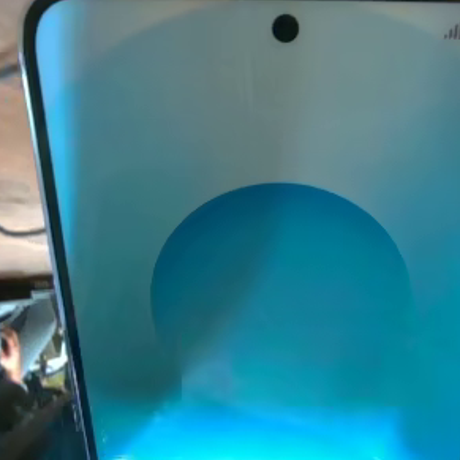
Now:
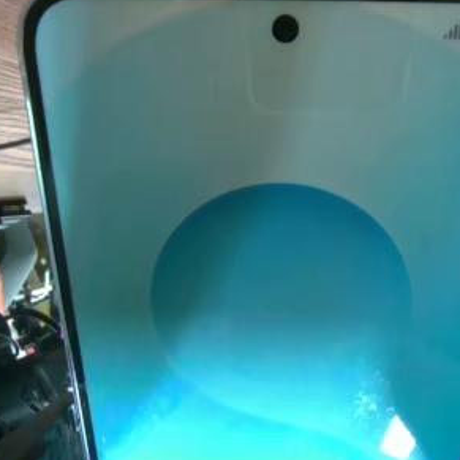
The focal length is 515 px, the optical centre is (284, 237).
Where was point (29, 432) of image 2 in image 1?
on the gripper
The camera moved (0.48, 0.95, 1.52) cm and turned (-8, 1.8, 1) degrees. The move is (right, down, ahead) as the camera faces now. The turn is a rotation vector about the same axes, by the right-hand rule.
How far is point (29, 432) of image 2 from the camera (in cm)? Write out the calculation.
Match in image 1: it moves with the camera, so can't triangulate
Depth by eye ≈ 7.5 cm
